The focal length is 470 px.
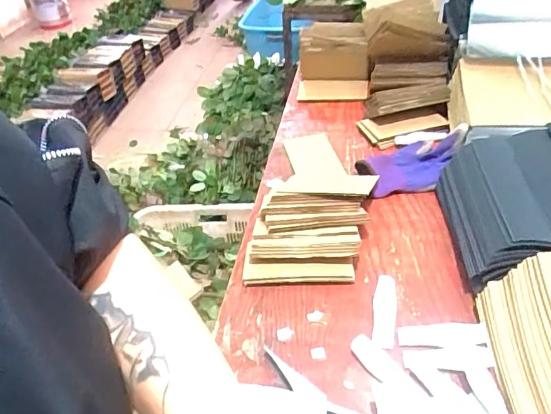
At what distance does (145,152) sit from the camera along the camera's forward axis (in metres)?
2.44

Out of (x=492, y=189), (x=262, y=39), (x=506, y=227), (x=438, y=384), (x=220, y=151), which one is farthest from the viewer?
(x=262, y=39)

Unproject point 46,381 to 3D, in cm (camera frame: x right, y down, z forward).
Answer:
(-10.1, 7.6, 20.6)

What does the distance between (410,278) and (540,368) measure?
187mm

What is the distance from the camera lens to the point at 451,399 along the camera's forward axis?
466 millimetres

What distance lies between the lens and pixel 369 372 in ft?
1.64

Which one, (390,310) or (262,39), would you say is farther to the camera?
(262,39)

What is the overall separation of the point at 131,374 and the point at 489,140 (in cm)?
59.5

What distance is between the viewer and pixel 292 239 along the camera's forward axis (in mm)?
621

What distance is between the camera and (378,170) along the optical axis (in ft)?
2.49

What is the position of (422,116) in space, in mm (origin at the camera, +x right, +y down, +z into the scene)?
(268, -164, 853)

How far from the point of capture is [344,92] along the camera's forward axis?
3.195 ft

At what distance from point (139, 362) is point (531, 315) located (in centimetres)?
39.3

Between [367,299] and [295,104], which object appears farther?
[295,104]

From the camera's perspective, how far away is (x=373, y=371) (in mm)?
500

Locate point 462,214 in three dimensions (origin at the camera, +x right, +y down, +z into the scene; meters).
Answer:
(0.259, 0.010, 0.648)

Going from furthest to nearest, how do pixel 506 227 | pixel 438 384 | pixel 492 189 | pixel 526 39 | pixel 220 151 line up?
1. pixel 220 151
2. pixel 526 39
3. pixel 492 189
4. pixel 506 227
5. pixel 438 384

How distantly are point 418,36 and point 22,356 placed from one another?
3.076 ft

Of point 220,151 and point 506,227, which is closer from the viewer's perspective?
point 506,227

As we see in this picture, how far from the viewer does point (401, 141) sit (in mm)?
828

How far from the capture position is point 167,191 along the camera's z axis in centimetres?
207.7

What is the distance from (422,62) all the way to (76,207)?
85.3cm

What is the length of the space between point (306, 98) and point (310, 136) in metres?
0.15
